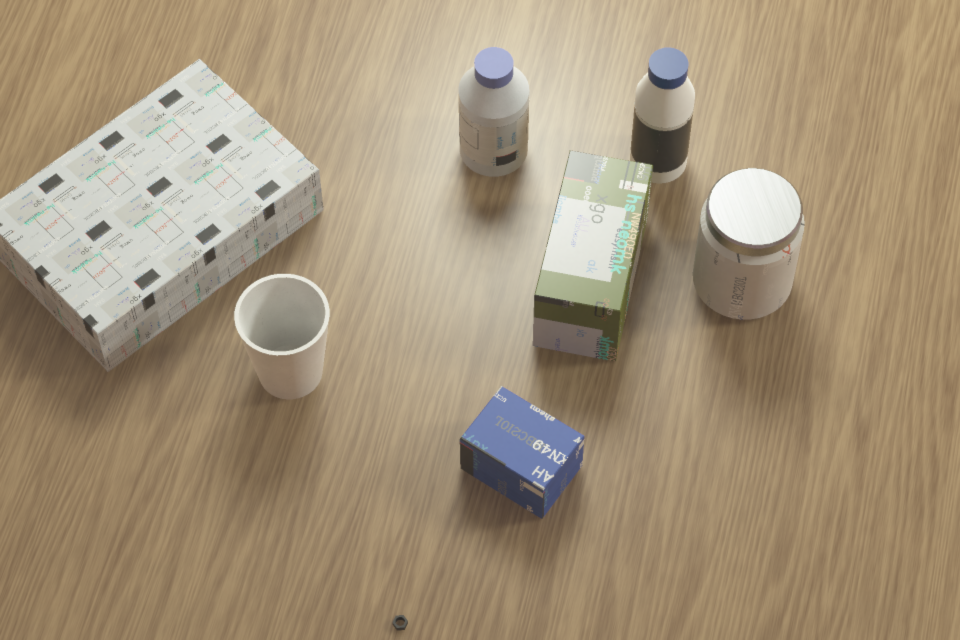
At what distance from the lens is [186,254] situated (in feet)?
5.78

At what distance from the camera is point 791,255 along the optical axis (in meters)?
1.73

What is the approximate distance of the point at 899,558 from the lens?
66.65 inches

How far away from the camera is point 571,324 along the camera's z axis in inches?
68.67

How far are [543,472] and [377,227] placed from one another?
27.6 centimetres

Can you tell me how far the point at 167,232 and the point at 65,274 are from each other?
0.272ft

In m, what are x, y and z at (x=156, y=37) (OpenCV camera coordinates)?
(-0.268, -0.234, 1.938)

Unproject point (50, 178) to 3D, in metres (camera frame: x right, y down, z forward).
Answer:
(-0.330, -0.109, 1.796)

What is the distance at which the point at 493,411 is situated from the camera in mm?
1701

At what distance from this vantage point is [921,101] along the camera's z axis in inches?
74.84

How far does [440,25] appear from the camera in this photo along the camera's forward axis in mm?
1943

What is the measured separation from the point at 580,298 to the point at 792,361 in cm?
18.0

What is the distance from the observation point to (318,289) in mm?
1712

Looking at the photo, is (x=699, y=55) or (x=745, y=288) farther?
(x=699, y=55)

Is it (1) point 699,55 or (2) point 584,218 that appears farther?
(1) point 699,55

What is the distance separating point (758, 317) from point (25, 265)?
558 millimetres

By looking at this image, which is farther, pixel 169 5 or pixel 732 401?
pixel 169 5
